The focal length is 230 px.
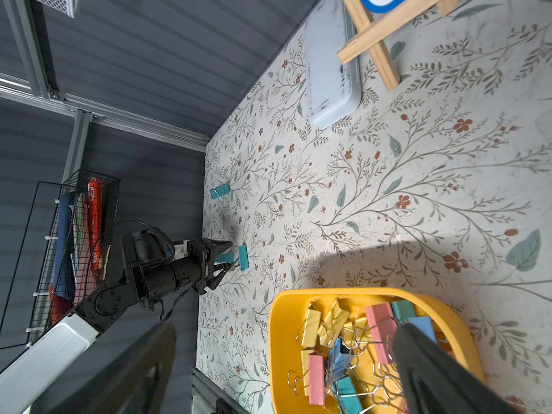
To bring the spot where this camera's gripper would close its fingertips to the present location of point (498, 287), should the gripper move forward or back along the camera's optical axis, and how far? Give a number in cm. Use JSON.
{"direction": "forward", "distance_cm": 9.6}

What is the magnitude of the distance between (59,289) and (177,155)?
1.645 feet

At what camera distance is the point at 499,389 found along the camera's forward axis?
185 millimetres

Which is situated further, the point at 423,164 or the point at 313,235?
the point at 313,235

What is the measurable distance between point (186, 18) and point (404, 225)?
21.84 inches

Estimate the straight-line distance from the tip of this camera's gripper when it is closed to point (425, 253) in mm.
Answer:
212

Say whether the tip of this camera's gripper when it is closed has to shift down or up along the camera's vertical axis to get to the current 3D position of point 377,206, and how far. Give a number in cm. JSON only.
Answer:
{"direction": "up", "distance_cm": 5.0}

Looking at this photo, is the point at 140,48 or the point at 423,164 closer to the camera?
the point at 423,164

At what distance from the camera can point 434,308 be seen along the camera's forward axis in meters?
0.182

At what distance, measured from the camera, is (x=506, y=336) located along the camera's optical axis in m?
0.184

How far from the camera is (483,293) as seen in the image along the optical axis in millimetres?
199

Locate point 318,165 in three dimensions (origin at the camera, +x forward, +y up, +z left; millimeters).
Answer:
(391, 67, -73)

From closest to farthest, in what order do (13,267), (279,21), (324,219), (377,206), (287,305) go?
(377,206)
(287,305)
(324,219)
(279,21)
(13,267)

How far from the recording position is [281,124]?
0.501 metres

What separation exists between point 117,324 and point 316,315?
0.624 meters

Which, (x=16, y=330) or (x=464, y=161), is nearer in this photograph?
(x=464, y=161)

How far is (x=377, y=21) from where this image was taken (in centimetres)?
21.9

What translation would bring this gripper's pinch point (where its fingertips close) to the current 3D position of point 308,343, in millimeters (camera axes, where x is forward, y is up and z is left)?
(241, -135, -43)

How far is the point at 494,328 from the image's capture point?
19.1 cm

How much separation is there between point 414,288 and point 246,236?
394mm

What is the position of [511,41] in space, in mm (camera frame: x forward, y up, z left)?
(199, 141, -215)

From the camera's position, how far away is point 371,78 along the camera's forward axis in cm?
32.0

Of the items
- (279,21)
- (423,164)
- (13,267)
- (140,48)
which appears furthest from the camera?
(13,267)

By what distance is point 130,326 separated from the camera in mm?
690

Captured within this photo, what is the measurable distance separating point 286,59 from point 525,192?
477 mm

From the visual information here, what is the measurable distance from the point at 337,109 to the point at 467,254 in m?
0.230

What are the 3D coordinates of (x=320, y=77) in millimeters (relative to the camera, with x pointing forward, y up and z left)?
(363, 192, -71)
